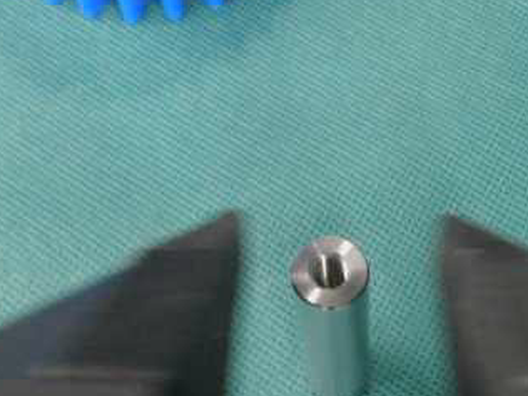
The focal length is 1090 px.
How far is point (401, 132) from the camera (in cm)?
22.5
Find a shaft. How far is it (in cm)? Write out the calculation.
Location: (331, 318)
Edge pixels: (301, 320), (366, 320)
Size in the image = 366 − 301 = 65 px
Actual size ≈ 1.0 cm
Distance = focal length × actual size / size in the image = 1090 × 1.0 / 65 = 16.8 cm
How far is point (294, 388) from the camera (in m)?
0.201
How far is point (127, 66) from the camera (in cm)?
23.4
